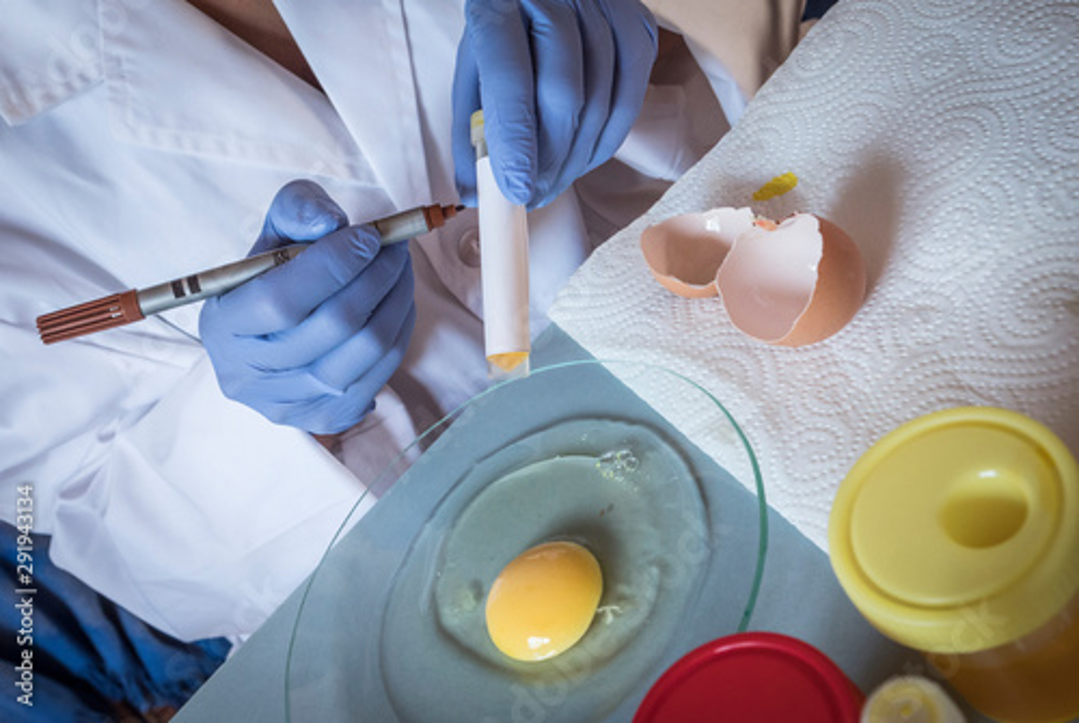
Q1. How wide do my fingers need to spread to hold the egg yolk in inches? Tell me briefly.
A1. Something like 1.5 inches.

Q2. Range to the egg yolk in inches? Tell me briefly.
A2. 14.2 inches.

